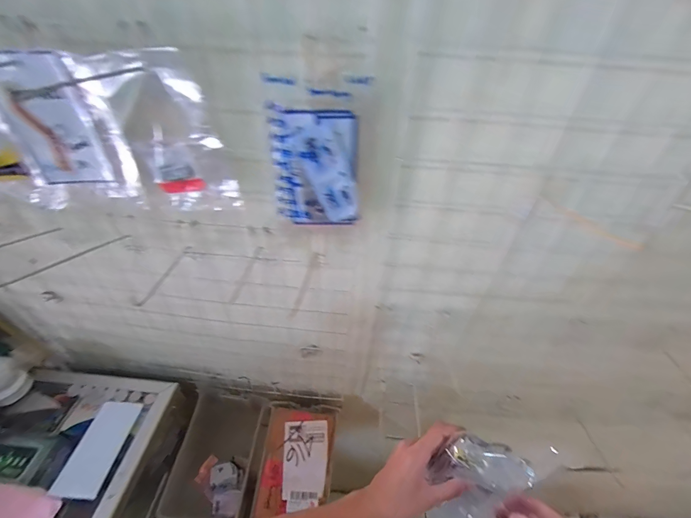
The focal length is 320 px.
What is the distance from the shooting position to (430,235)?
47.4 cm

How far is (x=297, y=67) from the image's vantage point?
0.312m

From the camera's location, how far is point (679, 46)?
11.67 inches

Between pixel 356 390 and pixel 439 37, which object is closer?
pixel 439 37

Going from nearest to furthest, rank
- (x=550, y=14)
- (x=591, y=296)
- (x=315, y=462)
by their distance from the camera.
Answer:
(x=550, y=14) → (x=591, y=296) → (x=315, y=462)

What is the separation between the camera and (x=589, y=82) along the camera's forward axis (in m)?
0.320

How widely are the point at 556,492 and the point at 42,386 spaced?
70.95 inches

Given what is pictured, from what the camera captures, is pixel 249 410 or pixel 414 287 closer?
pixel 414 287

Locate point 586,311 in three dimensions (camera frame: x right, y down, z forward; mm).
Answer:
(427, 92, 560)

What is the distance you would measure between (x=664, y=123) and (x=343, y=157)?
13.73 inches

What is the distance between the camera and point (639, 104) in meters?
0.334

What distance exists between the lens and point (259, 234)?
1.500ft

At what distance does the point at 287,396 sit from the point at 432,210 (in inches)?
23.40

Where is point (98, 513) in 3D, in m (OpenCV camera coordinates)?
(-0.426, 0.439, 0.547)

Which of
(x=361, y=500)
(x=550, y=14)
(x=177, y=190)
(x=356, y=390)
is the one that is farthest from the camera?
(x=356, y=390)

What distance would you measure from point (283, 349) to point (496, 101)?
1.917 ft

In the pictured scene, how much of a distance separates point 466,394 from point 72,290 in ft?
2.787

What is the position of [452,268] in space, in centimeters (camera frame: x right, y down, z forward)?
(17.0, 1.5, 50.7)

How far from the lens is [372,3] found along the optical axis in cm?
28.6

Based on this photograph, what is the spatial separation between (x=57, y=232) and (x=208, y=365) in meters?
0.418

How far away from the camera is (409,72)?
320 mm

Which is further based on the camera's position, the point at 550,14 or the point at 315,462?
the point at 315,462

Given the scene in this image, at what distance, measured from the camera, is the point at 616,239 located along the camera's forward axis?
440mm
